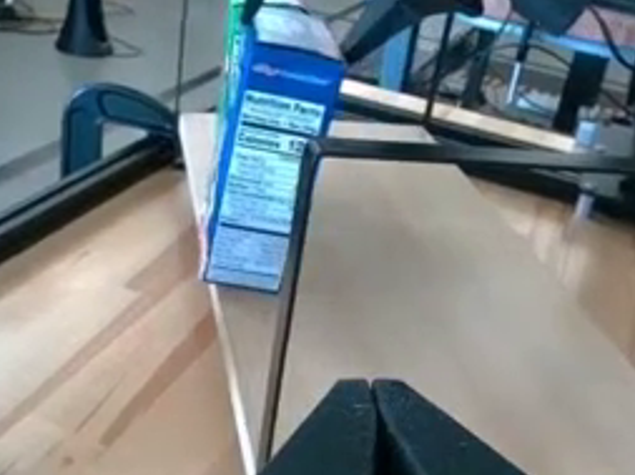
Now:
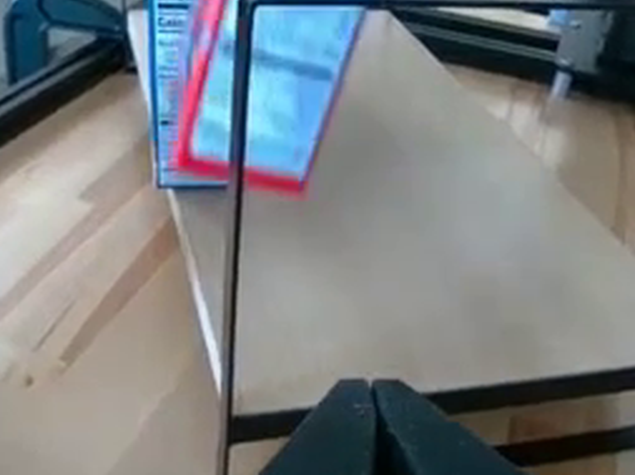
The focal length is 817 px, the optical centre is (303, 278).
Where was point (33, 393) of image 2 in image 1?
[72, 472]
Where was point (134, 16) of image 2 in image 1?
[189, 119]
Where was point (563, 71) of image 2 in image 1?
[586, 194]
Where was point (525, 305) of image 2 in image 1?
[541, 424]
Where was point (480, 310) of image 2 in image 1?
[498, 426]
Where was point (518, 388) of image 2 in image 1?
out of view
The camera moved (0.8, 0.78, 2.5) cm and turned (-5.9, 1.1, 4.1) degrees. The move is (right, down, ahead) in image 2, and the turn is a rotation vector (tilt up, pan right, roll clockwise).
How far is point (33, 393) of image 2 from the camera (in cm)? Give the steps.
In image 1: (72, 472)
Lens distortion: small
Without the rotation = (72, 472) rotated by (5.9, -1.1, -4.1) degrees = (71, 402)
Shift in x = 71 - 33 = 38 px
Pixels from centre = 71 - 303 = -232 px
Depth = (focal length · move right - pixels from centre · move ahead) / shift = (817 · 0.8 - (-232) · 2.5) / 38 = (653.6 - (-580)) / 38 = 1233.6 / 38 = 32.5 cm
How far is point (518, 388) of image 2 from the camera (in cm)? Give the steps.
In image 1: out of view, so can't triangulate
Depth by eye ≈ 29.3 cm
